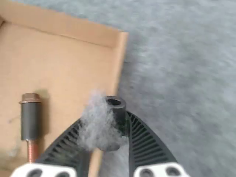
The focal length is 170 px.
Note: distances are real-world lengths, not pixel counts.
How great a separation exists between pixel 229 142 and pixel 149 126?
86mm

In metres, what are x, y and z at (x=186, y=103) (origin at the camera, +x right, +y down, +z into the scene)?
(0.072, 0.017, 0.185)

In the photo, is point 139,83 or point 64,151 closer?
point 64,151

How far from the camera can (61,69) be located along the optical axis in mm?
188

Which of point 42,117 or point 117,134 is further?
point 42,117

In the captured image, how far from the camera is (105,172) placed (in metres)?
0.16

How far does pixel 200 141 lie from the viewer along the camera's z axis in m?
0.17

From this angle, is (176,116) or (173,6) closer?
(176,116)

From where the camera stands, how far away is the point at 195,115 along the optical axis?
0.18 m

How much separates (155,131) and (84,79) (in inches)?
3.76

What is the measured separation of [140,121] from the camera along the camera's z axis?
0.373 feet

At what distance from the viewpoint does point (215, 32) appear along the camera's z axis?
0.698 ft

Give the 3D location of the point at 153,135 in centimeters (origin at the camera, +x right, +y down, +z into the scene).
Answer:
(1.9, 2.8, 10.0)

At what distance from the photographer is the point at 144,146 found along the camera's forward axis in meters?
0.10

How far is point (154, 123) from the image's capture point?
17.7 centimetres

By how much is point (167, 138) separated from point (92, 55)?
124mm

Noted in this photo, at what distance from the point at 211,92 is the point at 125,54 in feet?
0.36

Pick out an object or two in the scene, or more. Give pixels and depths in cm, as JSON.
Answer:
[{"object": "sleeve", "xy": [117, 111], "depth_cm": 11.1}]
